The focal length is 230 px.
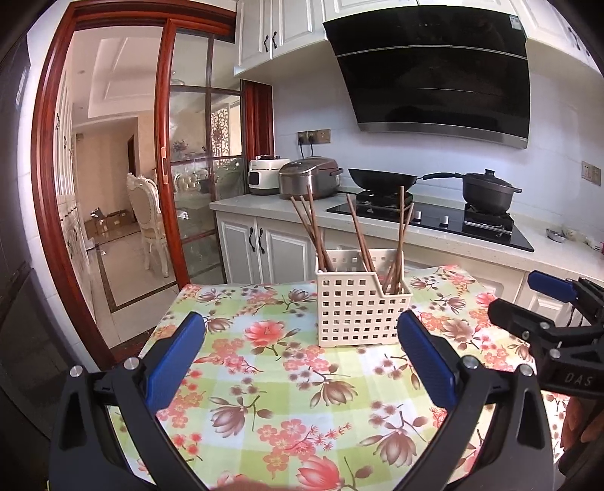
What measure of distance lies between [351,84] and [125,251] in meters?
3.665

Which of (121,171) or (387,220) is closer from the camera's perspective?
(387,220)

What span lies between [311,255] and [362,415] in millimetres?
747

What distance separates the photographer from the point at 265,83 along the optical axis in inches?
54.43

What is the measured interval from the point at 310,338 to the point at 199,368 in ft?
0.664

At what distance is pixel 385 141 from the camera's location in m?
1.135

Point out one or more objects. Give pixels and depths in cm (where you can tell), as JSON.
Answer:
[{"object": "red-framed sliding glass door", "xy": [181, 151]}, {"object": "cream perforated utensil basket", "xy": [358, 310], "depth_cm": 33.5}, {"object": "lidded pot", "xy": [486, 189], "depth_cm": 60.9}, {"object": "floral tablecloth", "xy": [287, 393], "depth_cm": 28.5}, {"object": "wok", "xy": [381, 179], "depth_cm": 84.7}, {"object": "kitchen counter", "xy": [264, 206], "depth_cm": 110.4}]

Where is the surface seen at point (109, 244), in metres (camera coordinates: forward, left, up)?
(3.230, 3.548, 0.064)

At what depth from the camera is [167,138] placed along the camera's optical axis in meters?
1.066

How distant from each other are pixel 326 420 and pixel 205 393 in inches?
7.05

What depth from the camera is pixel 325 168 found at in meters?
1.158

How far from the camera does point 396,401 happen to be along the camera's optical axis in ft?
0.830

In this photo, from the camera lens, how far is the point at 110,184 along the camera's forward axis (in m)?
3.944

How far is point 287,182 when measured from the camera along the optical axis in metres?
1.163

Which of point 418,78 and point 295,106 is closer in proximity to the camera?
point 418,78

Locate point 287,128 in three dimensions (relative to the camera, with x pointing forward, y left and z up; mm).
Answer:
(1514, 98, 853)

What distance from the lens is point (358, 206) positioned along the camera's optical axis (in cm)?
96.8
